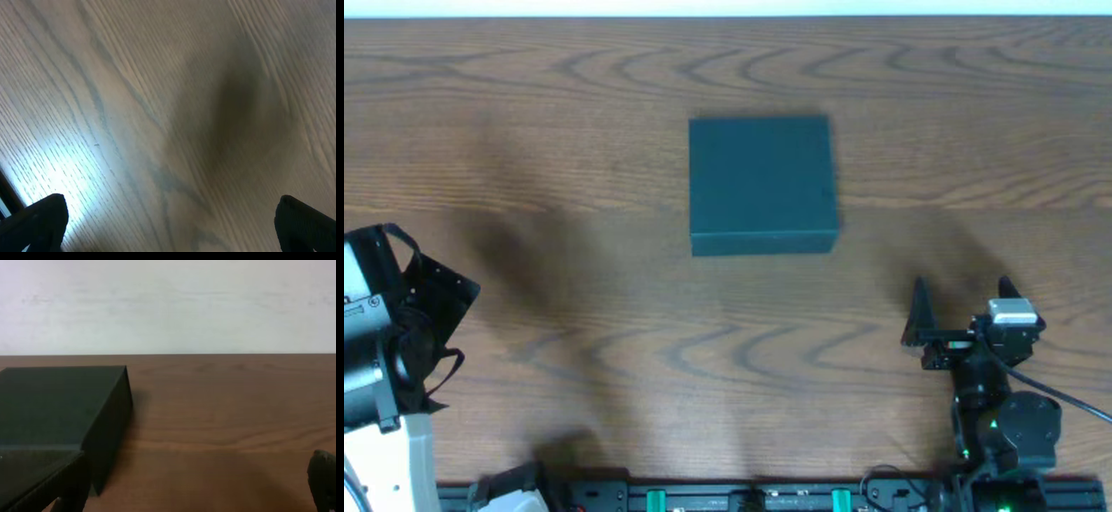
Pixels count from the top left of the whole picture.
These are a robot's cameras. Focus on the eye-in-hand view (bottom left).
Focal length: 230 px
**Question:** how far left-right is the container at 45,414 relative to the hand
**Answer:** Best guess: 7.1 in to the left.

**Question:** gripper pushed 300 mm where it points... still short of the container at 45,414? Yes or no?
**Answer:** no

